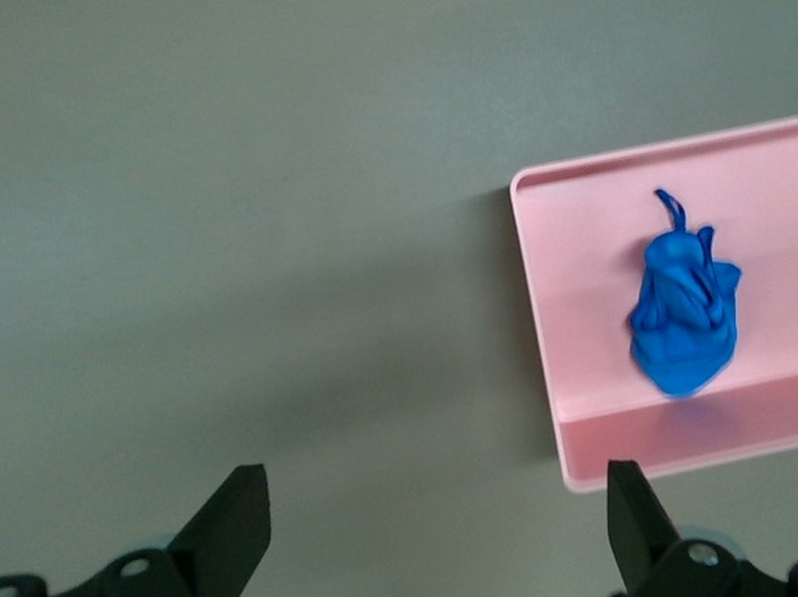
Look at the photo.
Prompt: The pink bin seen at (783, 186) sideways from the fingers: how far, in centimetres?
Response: Probably 27.6 cm to the right.

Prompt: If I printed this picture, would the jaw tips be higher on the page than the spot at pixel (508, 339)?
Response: No.

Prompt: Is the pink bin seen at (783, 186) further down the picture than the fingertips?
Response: No.

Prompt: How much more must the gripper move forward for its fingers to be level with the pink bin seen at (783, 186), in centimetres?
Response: 33.2 cm forward.

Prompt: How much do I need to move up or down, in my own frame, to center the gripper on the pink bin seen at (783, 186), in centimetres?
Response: Jog 8.8 cm up.

